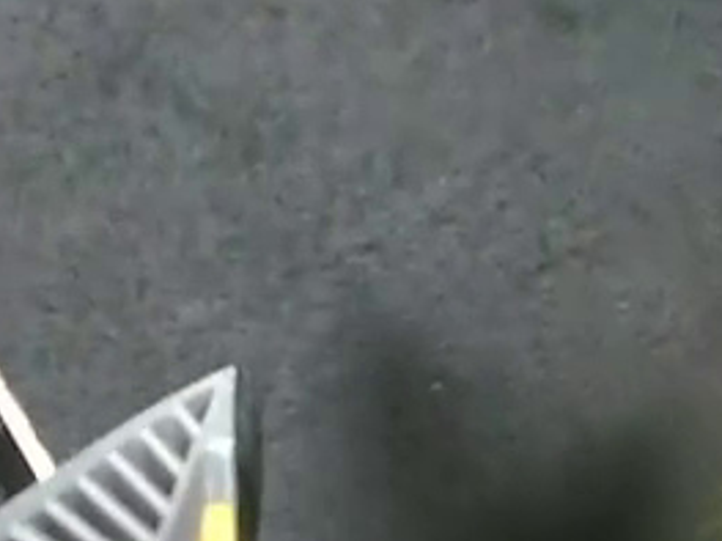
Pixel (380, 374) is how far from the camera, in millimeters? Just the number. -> 156
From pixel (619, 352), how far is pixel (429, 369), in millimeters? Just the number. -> 23
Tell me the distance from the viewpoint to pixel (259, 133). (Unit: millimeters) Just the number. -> 148
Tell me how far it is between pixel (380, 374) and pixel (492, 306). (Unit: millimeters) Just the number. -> 17
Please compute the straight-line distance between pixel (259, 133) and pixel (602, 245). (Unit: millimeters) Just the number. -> 43
